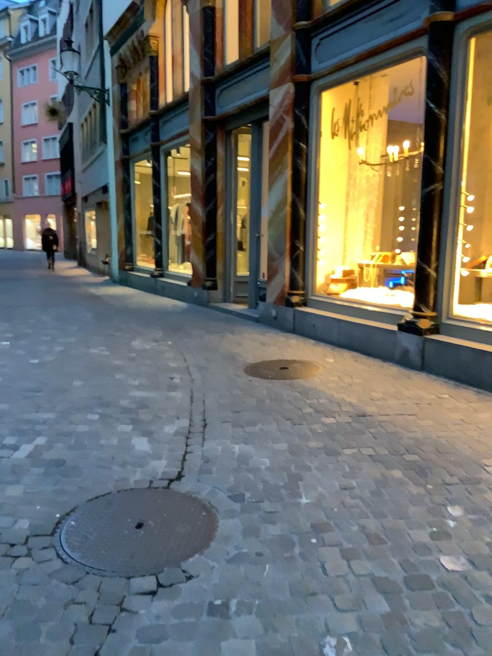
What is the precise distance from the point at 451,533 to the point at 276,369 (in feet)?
8.75

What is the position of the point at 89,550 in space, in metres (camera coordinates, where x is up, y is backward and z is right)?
(-0.96, -2.29, -0.65)

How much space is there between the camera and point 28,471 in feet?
9.68

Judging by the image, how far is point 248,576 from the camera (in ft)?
6.91

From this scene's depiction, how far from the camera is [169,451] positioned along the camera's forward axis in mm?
3277

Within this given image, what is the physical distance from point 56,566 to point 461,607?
5.01 feet

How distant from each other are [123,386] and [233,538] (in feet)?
7.50

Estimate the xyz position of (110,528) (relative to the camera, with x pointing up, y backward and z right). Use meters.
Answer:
(-0.93, -2.46, -0.61)

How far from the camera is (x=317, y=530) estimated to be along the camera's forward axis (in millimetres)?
2416

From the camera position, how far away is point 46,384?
4.44 meters

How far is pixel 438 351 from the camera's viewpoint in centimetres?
479

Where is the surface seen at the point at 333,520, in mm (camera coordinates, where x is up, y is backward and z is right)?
(-908, -2494, 401)

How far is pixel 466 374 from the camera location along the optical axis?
177 inches

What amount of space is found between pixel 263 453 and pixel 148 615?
1.41m

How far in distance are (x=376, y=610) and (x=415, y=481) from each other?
3.40 ft

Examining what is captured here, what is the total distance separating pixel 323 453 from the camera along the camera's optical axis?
321 cm

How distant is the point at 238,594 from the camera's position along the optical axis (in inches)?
78.8

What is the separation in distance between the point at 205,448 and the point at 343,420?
1.01 metres
